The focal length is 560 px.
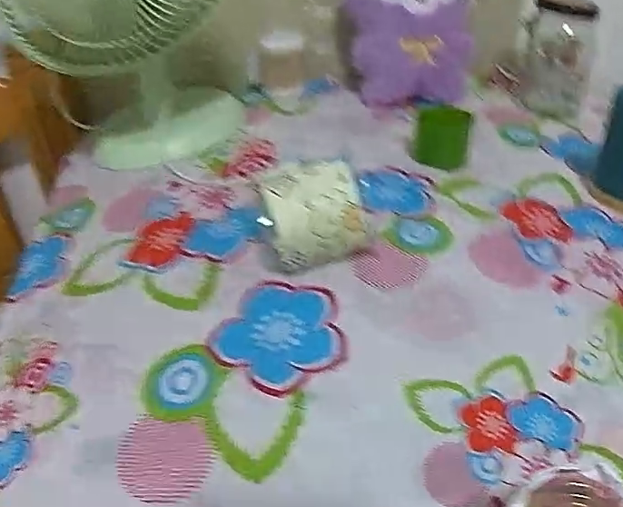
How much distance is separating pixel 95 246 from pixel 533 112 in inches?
18.99

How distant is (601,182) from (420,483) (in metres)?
0.33

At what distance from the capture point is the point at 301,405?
0.976ft

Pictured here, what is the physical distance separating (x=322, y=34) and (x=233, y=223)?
332mm

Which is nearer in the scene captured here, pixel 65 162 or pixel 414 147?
pixel 414 147

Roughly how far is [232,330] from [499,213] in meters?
0.23

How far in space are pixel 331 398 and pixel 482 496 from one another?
9.9 cm

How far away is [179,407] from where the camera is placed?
0.30 metres

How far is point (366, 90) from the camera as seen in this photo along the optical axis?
616 millimetres

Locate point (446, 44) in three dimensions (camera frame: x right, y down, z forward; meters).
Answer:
(0.134, -0.236, 0.576)

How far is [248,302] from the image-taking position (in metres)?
0.37

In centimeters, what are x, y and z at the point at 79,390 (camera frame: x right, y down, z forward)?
(-14.9, 7.6, 32.4)

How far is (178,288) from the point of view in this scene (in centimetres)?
38.9

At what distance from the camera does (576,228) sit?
410 mm

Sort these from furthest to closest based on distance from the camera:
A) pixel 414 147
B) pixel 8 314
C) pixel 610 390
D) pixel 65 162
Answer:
pixel 65 162 → pixel 414 147 → pixel 8 314 → pixel 610 390

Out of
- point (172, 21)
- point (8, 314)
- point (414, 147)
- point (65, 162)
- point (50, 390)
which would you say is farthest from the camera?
point (65, 162)

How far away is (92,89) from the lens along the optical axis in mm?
648

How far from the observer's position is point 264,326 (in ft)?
1.15

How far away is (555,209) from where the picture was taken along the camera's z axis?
43.1 cm

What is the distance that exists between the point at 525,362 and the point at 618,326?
7.8 cm

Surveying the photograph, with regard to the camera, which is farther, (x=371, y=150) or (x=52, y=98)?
(x=52, y=98)

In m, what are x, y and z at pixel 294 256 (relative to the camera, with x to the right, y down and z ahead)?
(-0.011, 0.002, 0.368)

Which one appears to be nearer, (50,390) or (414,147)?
(50,390)
